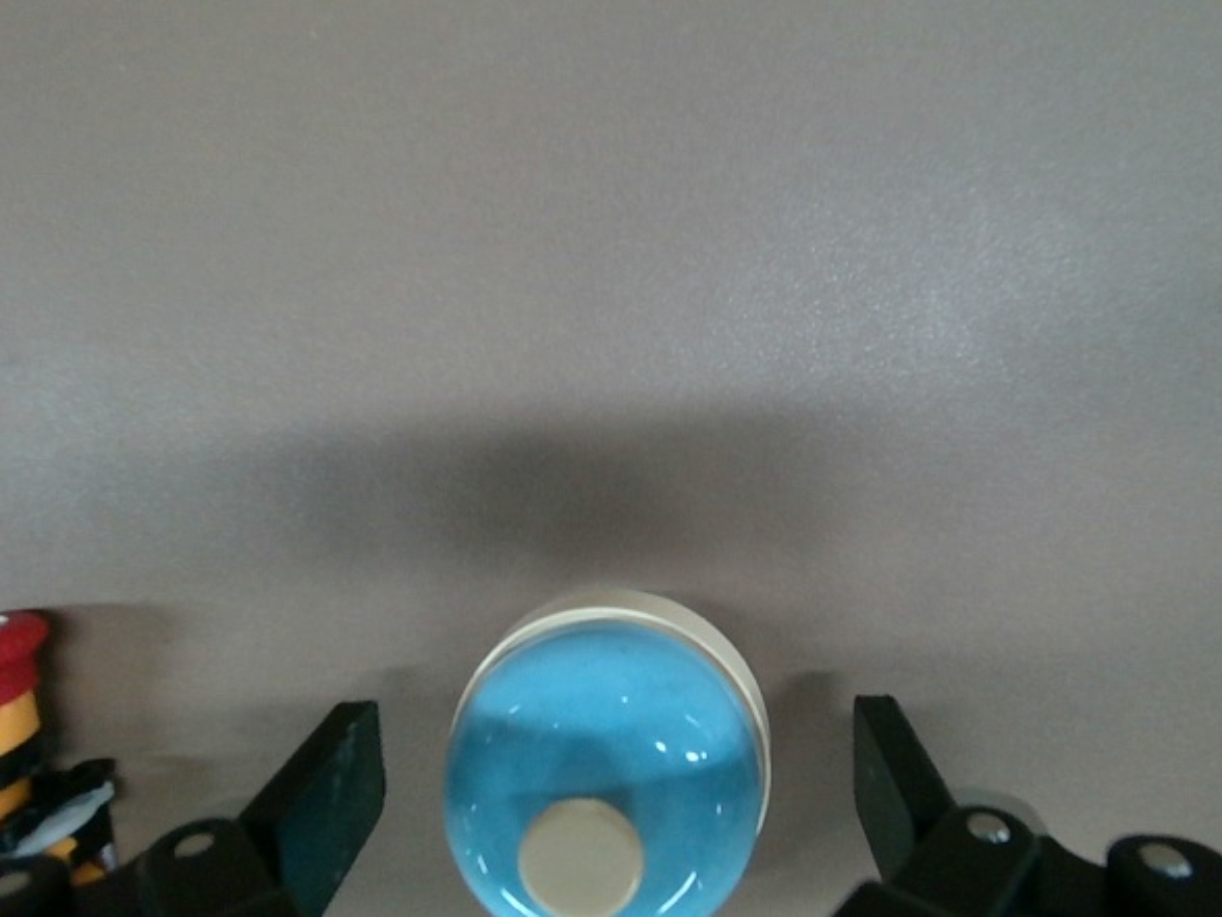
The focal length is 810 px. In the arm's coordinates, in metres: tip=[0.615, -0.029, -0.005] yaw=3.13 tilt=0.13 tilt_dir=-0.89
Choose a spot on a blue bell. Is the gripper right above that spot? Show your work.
Blue bell: at (612, 768)
Where the gripper would land: (616, 714)
Gap right in the image ≈ 0.004 m
Gap up in the image ≈ 0.004 m
Image right, in the arm's axes = (cos(yaw), sin(yaw)) = (cos(3.13), sin(3.13)) = (-1.000, 0.012)
Image up, in the arm's axes = (-sin(yaw), cos(yaw)) = (-0.012, -1.000)
Move = gap right × image right + gap up × image up = 0.004 × (-1.000, 0.012) + 0.004 × (-0.012, -1.000) = (-0.004, -0.004) m
New position = tip + move = (0.615, -0.029) + (-0.004, -0.004) = (0.611, -0.033) m
Distance to move = √((-0.004)² + (-0.004)²) = 0.006 m
Lined up (within 0.02 m)? 0.006 < 0.02, so yes
